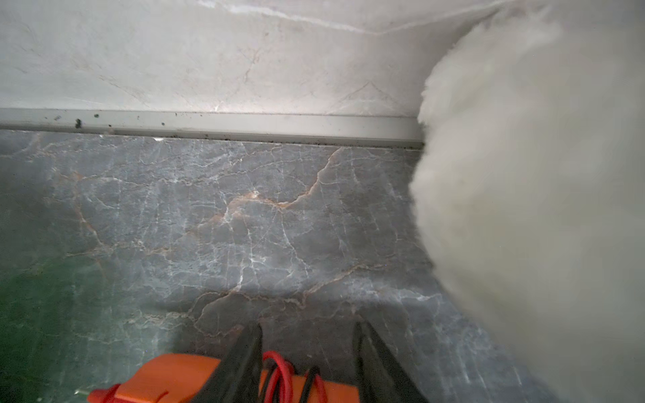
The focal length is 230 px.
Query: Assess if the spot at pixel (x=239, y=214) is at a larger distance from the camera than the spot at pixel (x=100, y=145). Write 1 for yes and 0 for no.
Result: 0
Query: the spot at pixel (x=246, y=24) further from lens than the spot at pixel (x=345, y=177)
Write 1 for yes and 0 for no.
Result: 0
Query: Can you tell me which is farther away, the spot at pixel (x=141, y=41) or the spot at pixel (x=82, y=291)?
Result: The spot at pixel (x=82, y=291) is the more distant one.
